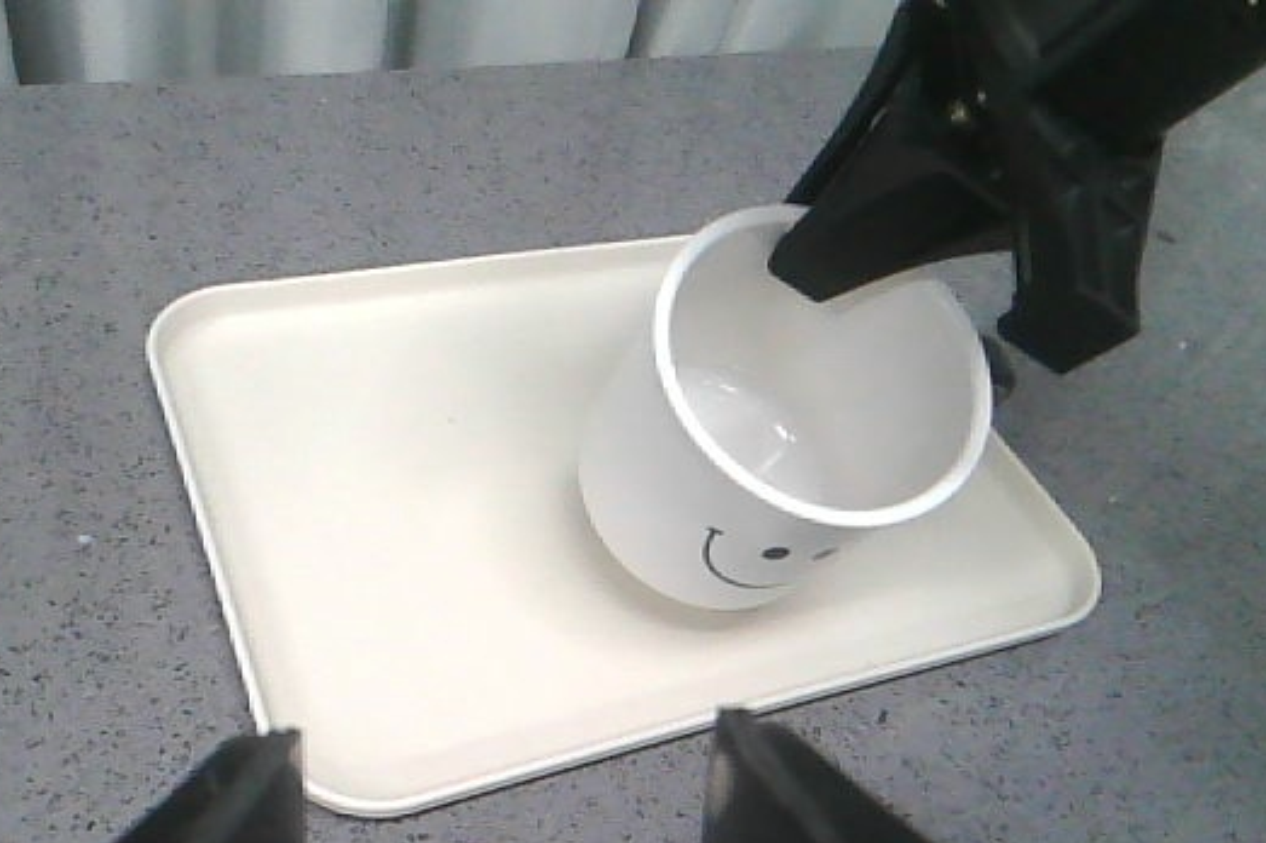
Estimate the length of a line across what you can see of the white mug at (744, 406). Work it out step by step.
Real size ≈ 8.8 cm
Edges: (632, 345), (931, 509)
Size in the image = √((931 - 632)² + (509 - 345)²) = 341 px
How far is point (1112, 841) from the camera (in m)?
0.36
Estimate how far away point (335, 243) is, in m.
0.48
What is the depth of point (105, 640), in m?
0.35
